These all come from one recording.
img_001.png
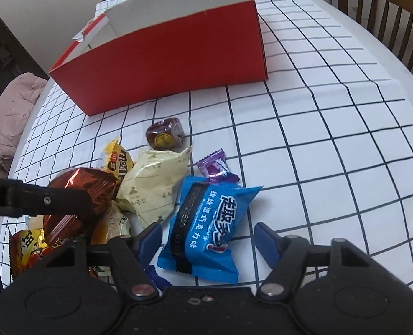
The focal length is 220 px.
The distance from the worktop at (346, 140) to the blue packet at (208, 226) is 15.9 centimeters.
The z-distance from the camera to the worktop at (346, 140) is 18.6 centimeters.
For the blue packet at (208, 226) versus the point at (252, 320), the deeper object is the blue packet at (208, 226).
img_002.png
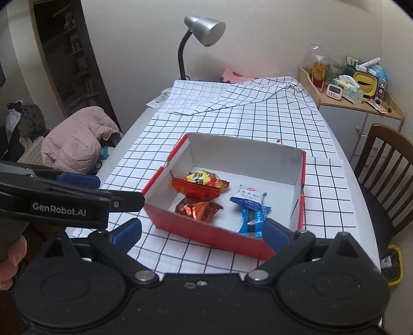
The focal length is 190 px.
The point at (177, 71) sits 102.6 centimeters from the camera.
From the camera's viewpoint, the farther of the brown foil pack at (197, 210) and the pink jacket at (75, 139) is the pink jacket.
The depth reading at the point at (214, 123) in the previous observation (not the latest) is 24.0 centimeters.
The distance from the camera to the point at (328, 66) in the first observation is 24.0 centimeters.
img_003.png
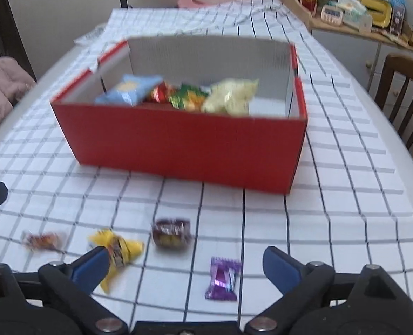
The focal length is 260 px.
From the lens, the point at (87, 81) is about 32.5 centimeters away.
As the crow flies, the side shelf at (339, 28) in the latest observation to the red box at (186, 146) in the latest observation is 84.2 centimeters.
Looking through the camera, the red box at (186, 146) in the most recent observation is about 26.9 centimeters away.
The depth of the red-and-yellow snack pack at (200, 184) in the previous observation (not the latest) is 39.0 centimeters.
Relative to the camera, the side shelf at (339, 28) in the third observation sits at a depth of 74.6 centimeters.
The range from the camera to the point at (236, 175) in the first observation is 19.3 centimeters.
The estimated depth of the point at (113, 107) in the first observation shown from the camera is 30.8 centimeters.
